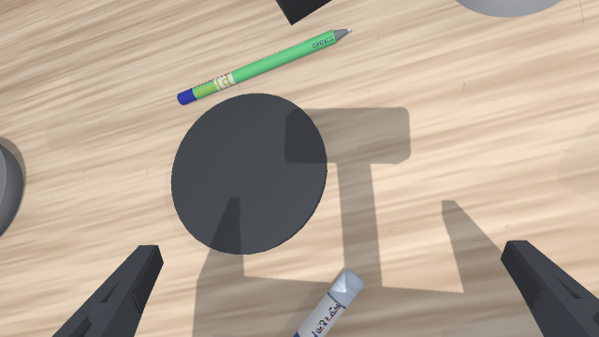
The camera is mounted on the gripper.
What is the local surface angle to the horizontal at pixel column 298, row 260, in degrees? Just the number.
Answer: 0
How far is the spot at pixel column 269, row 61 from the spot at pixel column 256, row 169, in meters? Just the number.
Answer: 0.064
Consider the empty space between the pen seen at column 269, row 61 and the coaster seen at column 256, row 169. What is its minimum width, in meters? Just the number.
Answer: 0.008
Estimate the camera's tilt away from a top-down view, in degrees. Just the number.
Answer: 22
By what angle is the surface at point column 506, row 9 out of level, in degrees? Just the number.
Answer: 90
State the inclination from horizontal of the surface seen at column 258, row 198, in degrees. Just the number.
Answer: 0
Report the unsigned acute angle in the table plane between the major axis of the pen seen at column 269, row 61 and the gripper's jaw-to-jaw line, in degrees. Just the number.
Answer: 15
